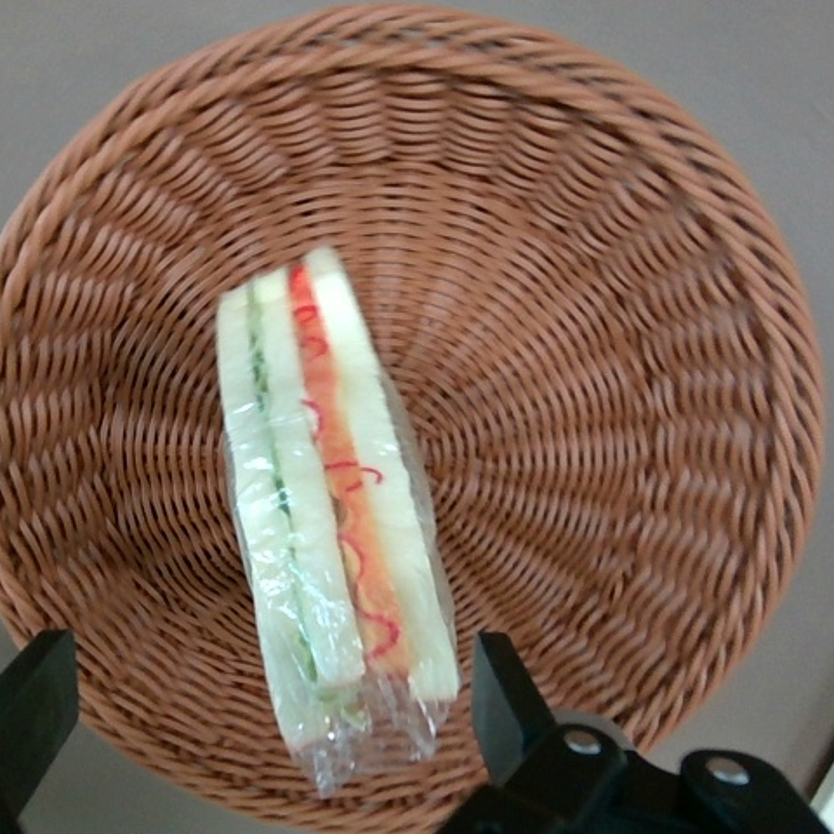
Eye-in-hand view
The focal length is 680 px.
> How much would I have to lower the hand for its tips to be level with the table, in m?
0.127 m.
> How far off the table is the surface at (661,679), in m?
0.051 m.
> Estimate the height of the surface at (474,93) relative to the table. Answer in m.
0.050 m.
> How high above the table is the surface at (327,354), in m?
0.067 m.
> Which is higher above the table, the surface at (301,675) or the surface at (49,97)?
The surface at (301,675).
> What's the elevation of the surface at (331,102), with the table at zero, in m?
0.044 m.
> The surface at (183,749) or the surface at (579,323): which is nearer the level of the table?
The surface at (579,323).
